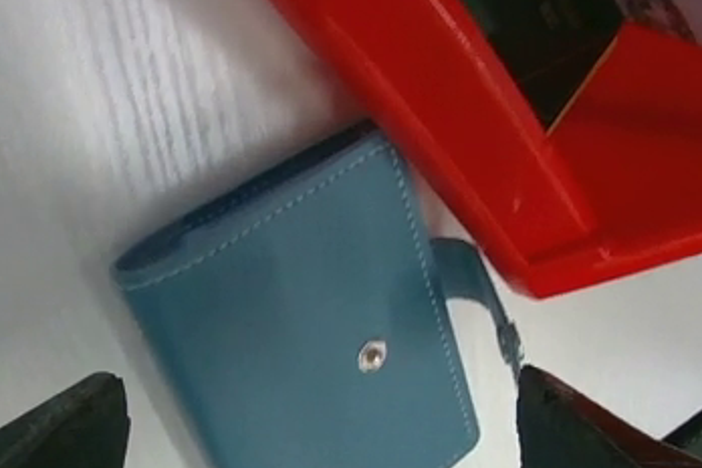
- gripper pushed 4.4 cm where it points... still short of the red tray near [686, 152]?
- yes
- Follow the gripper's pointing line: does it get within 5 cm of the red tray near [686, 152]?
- no
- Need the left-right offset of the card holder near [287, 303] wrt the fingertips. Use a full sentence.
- Seen from the wrist camera, the card holder near [287, 303] is offset from the fingertips by 0.7 cm to the left.
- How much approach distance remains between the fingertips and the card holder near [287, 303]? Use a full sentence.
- Along where the gripper points, the separation between its tips and the card holder near [287, 303] is 3.3 cm.
